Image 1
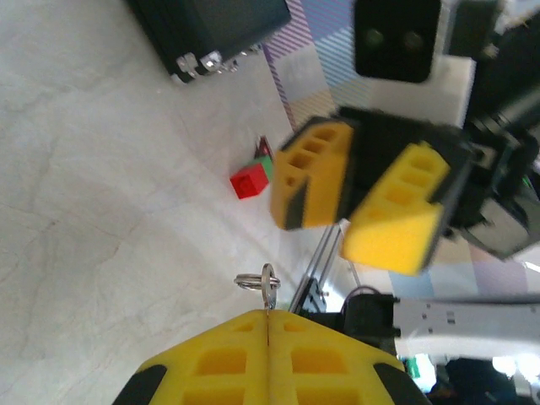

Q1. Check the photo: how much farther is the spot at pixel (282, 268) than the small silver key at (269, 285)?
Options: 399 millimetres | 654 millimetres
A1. 399 millimetres

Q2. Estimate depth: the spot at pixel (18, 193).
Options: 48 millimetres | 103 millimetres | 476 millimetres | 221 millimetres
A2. 221 millimetres

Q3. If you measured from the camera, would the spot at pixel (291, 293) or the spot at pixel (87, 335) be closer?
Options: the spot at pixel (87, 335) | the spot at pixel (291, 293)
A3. the spot at pixel (87, 335)

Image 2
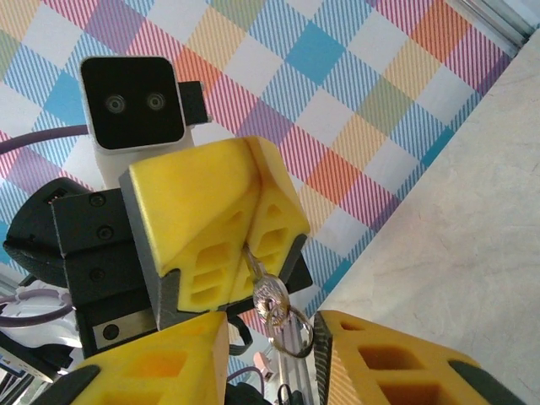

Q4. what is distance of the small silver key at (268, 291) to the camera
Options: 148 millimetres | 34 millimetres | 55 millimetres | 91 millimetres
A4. 91 millimetres

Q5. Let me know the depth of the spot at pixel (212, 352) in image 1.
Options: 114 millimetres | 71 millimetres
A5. 71 millimetres

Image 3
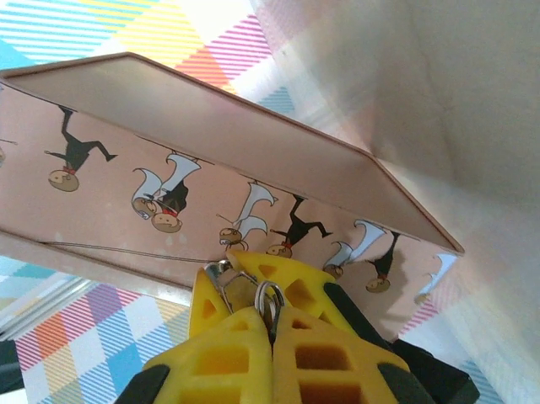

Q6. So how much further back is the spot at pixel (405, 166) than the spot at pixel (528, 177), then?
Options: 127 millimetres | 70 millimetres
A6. 127 millimetres

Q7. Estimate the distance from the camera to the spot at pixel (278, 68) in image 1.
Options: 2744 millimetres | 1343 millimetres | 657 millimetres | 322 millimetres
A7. 657 millimetres

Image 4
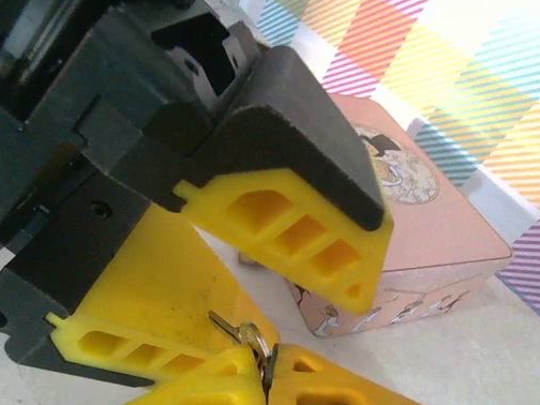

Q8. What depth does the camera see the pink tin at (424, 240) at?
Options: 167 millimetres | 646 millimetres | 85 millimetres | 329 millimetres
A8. 329 millimetres

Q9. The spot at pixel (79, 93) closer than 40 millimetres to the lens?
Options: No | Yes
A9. No

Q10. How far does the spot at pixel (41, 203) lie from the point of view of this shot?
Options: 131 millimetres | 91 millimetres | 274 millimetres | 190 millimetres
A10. 91 millimetres

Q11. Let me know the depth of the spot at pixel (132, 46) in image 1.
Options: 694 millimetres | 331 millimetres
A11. 331 millimetres

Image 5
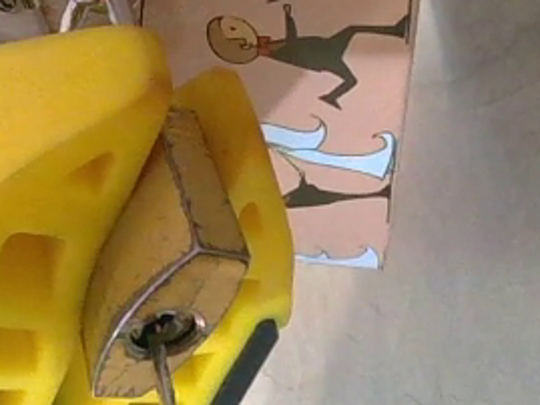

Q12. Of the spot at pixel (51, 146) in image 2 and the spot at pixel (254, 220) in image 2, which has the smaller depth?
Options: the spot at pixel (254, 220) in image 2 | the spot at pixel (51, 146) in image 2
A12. the spot at pixel (254, 220) in image 2

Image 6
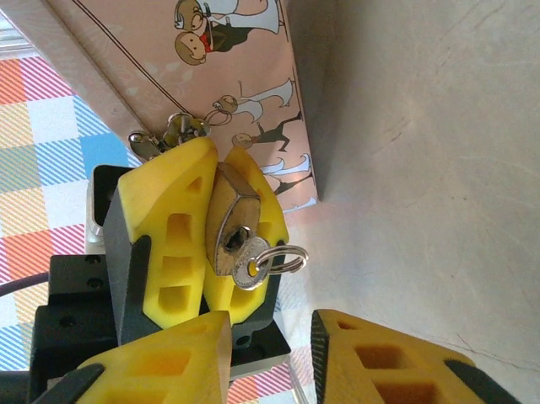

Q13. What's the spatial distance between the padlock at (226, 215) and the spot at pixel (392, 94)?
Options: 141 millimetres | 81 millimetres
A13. 81 millimetres

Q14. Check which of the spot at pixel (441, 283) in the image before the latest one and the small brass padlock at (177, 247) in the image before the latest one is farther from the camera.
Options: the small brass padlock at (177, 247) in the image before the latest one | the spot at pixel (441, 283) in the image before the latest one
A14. the spot at pixel (441, 283) in the image before the latest one

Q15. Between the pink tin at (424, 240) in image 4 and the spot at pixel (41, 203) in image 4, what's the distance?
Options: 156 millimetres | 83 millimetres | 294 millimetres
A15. 294 millimetres

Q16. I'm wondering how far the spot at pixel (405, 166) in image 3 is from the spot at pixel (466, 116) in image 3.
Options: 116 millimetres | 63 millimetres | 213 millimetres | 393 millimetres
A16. 116 millimetres

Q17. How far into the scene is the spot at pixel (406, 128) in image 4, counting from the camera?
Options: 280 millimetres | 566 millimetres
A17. 566 millimetres

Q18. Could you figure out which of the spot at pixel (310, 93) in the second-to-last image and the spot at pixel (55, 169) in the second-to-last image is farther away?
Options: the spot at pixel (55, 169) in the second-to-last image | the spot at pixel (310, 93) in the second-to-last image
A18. the spot at pixel (310, 93) in the second-to-last image

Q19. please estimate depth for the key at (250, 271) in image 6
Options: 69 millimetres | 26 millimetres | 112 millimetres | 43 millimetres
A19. 112 millimetres

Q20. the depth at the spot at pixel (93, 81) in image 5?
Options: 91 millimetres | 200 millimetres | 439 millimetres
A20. 91 millimetres

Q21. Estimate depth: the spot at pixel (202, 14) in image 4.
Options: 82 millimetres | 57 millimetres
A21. 82 millimetres

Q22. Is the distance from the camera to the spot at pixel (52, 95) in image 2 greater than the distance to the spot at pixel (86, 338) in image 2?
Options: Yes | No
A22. Yes

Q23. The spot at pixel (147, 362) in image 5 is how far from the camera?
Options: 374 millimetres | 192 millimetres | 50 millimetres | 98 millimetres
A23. 98 millimetres

